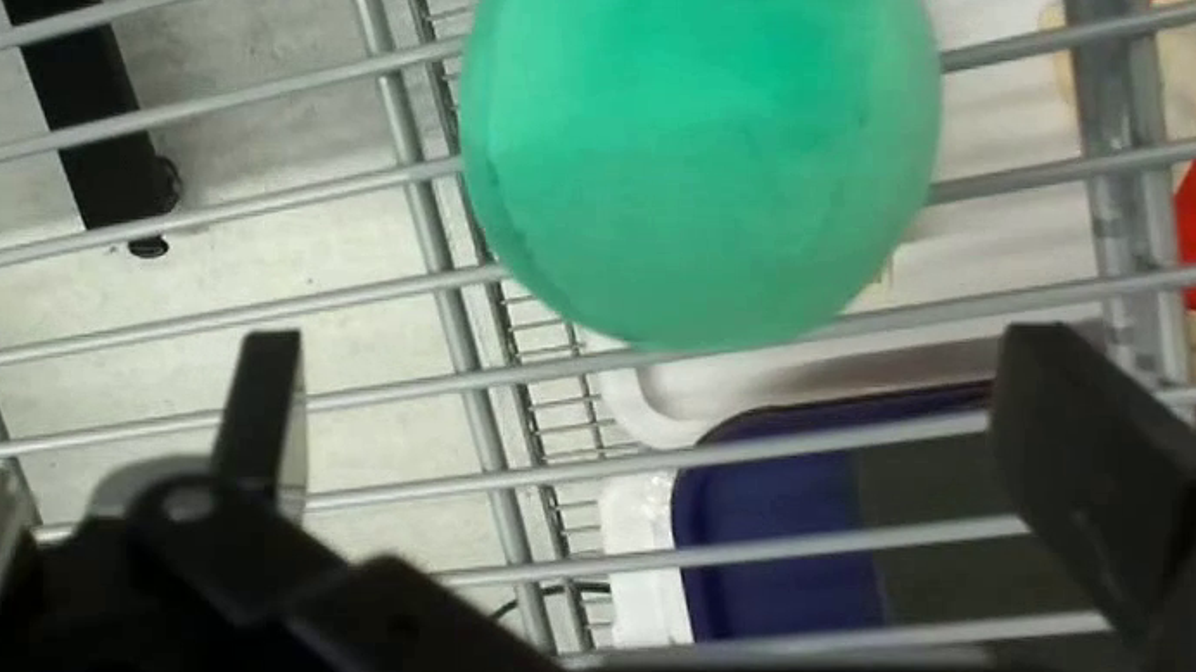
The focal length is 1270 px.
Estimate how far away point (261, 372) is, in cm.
14.6
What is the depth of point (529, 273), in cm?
17.3
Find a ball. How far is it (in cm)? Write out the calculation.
Location: (704, 95)
Edges: (458, 95), (941, 95)
Size in pixels = 941 - 458 = 483 px
Physical size ≈ 6.2 cm
Distance = focal length × physical size / size in pixels = 1270 × 6.2 / 483 = 16.3 cm
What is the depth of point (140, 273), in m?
1.075
